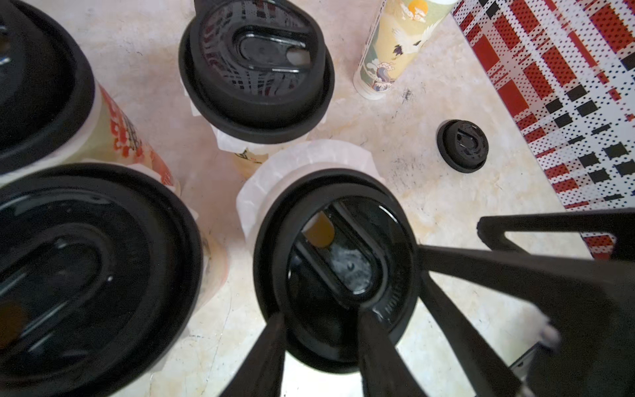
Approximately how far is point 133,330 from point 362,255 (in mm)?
91

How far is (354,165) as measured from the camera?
0.388ft

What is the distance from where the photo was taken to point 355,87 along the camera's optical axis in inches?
14.29

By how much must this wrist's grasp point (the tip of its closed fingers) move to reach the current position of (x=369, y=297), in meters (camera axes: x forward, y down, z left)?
(0.003, -0.009, -0.021)

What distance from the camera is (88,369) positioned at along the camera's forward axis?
7.4 cm

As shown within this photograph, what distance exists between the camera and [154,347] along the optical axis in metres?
0.088

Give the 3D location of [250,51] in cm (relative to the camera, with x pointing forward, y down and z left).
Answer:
(12.1, -7.3, 3.8)

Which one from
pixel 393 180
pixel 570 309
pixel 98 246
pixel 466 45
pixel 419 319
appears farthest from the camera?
pixel 466 45

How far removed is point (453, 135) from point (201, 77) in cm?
37.0

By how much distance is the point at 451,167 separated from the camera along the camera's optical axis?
367mm

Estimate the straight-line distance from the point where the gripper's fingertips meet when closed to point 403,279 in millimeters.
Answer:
41

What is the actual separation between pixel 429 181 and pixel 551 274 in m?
0.309

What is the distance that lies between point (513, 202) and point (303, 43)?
1.400 ft

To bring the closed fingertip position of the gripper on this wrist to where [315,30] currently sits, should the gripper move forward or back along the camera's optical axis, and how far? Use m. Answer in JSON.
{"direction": "forward", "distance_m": 0.030}

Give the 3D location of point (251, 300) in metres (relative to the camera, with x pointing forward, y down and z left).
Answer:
(0.253, 0.111, 0.078)

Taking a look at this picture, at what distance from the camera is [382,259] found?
0.101m

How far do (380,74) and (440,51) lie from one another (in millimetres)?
219

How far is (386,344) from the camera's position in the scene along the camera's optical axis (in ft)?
0.240

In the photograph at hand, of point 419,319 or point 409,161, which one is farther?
point 409,161

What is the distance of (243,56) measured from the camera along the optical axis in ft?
0.390

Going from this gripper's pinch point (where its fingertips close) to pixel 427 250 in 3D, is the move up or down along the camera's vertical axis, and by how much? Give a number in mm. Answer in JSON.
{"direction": "up", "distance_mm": 26}

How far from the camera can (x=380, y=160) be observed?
341 mm

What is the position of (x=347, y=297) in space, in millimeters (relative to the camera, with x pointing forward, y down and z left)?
(96, 41, -12)

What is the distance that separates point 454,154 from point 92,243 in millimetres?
412

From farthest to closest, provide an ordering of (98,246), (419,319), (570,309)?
1. (419,319)
2. (98,246)
3. (570,309)

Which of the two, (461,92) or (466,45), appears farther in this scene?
(466,45)

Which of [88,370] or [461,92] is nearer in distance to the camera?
[88,370]
